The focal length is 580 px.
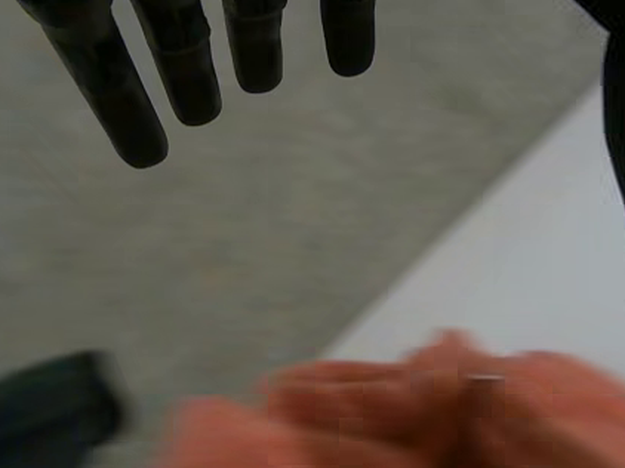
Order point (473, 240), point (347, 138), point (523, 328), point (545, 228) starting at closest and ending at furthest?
point (523, 328)
point (545, 228)
point (473, 240)
point (347, 138)

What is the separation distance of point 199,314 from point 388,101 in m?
0.314

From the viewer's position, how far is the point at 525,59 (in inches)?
27.05

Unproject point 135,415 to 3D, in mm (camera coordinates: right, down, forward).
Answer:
(-188, 195, 625)

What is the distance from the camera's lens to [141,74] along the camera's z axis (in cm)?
60.3

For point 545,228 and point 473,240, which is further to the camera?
point 473,240

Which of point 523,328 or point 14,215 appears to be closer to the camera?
point 523,328

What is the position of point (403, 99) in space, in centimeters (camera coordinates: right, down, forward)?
(10.3, -15.0, 66.1)

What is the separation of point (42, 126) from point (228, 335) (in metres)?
0.276

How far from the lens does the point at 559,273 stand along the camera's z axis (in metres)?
0.396

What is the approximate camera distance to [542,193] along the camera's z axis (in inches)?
20.73

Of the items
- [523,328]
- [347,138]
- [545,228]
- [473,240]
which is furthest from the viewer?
[347,138]

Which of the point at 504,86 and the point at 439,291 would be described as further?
the point at 504,86

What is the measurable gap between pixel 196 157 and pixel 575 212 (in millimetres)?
375

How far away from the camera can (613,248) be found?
0.370 m

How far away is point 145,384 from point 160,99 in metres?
0.295

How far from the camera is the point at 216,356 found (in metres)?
0.638

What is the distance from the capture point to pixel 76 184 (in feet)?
1.967

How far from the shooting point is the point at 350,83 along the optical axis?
64.7 cm

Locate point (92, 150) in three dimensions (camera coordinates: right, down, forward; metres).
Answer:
(-0.215, -0.081, 0.601)

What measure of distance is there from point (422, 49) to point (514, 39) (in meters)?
0.118

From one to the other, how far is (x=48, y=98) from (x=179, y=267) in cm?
20.3

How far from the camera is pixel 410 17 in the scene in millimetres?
656
